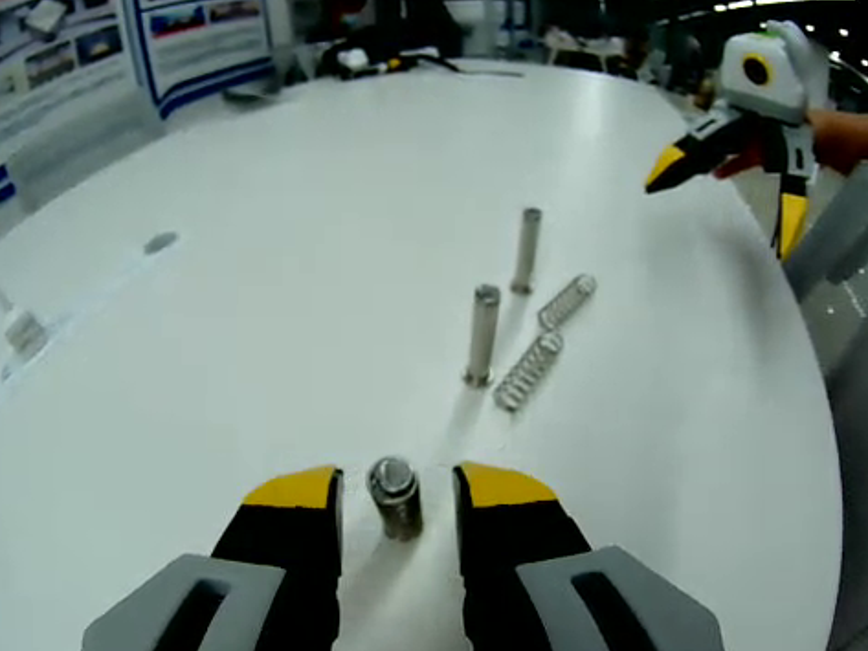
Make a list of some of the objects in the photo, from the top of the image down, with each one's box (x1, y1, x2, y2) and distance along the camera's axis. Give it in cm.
- metal cylinder: [510, 207, 541, 295]; 21.5 cm
- metal spring: [538, 275, 596, 330]; 22.4 cm
- metal cylinder: [464, 284, 501, 387]; 16.1 cm
- metal spring: [494, 332, 563, 413]; 19.0 cm
- metal cylinder: [367, 457, 422, 541]; 10.1 cm

